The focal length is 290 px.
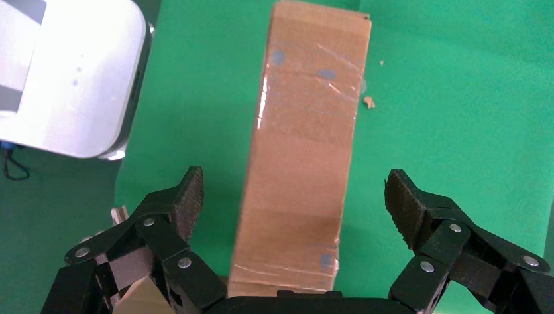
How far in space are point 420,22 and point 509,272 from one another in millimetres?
396

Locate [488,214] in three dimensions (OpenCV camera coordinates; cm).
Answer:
(27.8, 7.5, 37.6)

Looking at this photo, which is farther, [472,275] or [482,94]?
[482,94]

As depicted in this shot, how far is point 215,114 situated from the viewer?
36.8cm

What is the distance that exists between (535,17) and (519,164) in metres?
0.205

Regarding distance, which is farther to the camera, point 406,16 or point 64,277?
point 406,16

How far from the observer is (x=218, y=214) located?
360mm

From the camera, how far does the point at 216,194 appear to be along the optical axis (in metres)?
0.362

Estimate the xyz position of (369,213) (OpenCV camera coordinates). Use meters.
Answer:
(0.119, 0.073, 0.372)

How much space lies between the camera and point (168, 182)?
1.193ft

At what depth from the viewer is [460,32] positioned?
0.394 meters

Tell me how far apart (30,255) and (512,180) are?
0.745 metres

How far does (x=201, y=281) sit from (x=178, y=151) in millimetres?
311

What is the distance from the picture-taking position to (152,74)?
1.239 ft

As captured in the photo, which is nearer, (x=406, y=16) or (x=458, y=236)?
(x=458, y=236)

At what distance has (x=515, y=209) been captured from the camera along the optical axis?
14.80 inches

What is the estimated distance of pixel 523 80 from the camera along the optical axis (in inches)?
15.30

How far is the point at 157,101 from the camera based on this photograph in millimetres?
373

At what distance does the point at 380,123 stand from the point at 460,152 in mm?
114

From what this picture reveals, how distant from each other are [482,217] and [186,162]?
39.2 cm

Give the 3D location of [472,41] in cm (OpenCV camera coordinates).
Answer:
(26.8, -15.8, 39.3)
